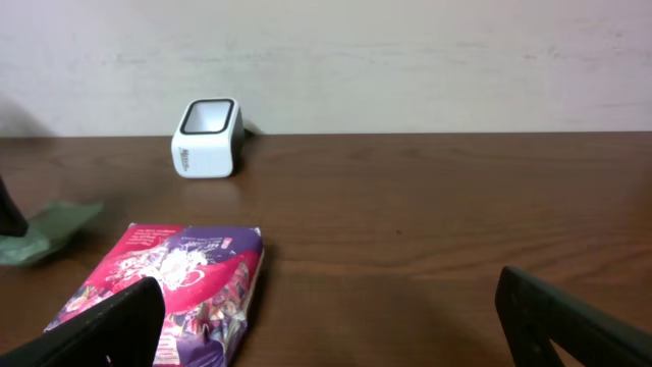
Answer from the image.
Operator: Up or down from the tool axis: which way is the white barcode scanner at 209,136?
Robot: down
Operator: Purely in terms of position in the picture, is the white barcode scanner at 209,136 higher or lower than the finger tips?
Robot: Higher
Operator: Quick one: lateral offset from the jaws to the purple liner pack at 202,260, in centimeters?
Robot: 9.5 to the left
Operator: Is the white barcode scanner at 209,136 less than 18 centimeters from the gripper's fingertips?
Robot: No
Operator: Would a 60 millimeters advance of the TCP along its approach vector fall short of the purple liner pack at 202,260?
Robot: Yes
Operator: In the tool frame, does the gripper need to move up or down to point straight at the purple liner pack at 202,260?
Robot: down
